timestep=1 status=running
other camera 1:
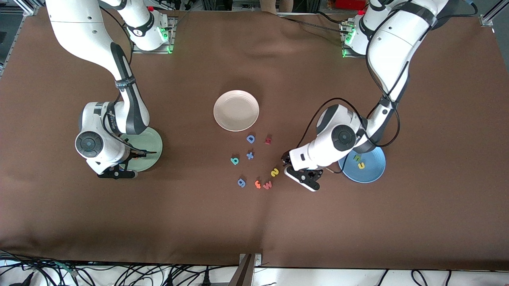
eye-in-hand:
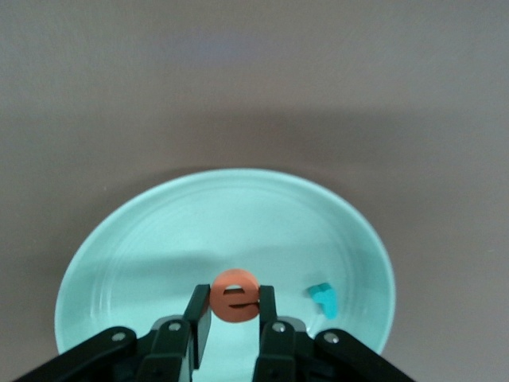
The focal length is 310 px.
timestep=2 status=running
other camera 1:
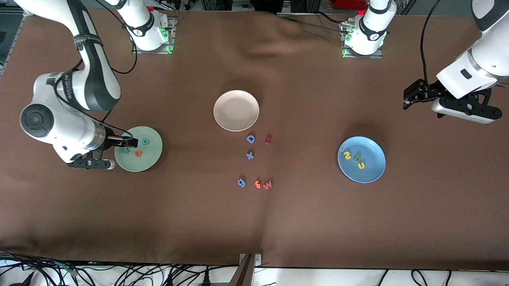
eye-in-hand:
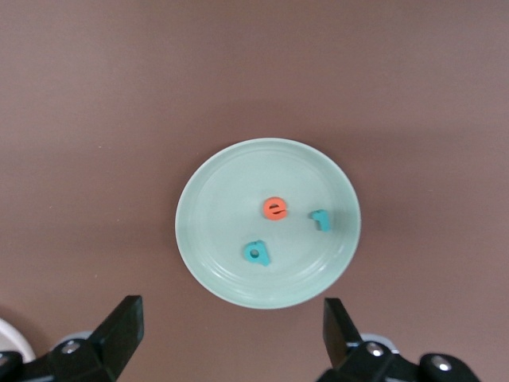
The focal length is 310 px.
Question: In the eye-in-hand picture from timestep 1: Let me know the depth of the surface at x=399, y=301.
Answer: 22.5 cm

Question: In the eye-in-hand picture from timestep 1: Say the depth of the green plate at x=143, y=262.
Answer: 18.5 cm

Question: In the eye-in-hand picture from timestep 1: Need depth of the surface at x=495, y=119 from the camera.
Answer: 19.0 cm

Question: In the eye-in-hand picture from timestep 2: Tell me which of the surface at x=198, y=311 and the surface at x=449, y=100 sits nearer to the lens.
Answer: The surface at x=449, y=100

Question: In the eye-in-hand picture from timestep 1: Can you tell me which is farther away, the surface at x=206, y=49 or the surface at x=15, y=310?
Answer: The surface at x=15, y=310

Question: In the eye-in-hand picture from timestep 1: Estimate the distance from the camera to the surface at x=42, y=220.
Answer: 17.4 cm

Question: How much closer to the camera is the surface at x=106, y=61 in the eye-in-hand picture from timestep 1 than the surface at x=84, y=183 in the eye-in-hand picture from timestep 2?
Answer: 18.7 cm

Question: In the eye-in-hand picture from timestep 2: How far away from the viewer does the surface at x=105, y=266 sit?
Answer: 37.2 cm

